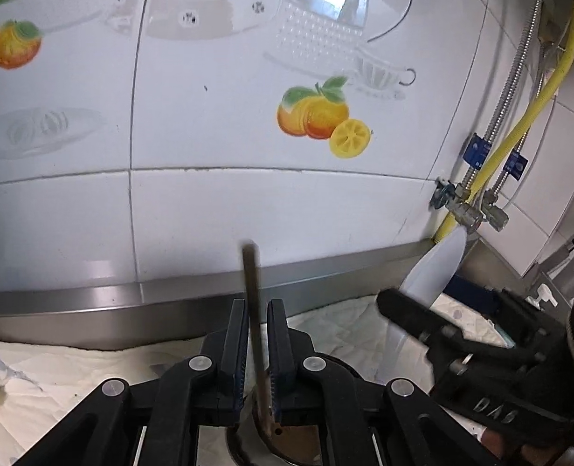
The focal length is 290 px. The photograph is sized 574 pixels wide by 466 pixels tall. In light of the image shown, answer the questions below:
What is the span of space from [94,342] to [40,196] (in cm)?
14.7

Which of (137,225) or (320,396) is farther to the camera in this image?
(137,225)

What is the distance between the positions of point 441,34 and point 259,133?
0.21 meters

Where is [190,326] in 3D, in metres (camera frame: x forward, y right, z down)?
(0.256, -0.092, 0.091)

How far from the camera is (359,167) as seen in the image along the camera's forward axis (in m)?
0.26

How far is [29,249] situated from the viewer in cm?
15.5

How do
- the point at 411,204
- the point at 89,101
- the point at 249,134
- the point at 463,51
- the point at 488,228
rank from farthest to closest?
1. the point at 488,228
2. the point at 411,204
3. the point at 463,51
4. the point at 249,134
5. the point at 89,101

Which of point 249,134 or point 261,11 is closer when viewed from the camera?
point 261,11

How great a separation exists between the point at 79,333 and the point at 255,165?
0.702 feet

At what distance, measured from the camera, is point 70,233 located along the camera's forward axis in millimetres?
168

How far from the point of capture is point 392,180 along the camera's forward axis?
30.0cm

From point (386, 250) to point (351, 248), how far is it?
6.8 cm

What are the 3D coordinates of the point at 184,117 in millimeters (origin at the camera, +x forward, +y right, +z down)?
(162, -63, -73)

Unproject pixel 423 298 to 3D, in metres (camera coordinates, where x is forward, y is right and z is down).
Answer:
(0.176, 0.093, 0.044)

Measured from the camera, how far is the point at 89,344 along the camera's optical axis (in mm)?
208

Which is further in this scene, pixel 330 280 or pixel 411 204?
pixel 411 204

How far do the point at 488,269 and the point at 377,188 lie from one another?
1.386 ft

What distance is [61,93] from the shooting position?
0.11m

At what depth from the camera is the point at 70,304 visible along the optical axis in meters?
0.18

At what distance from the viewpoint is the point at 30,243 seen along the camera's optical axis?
0.502ft

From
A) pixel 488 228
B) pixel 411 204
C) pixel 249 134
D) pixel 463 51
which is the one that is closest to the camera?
pixel 249 134

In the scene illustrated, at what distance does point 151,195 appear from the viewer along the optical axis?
0.18m

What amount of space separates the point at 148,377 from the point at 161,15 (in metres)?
0.32
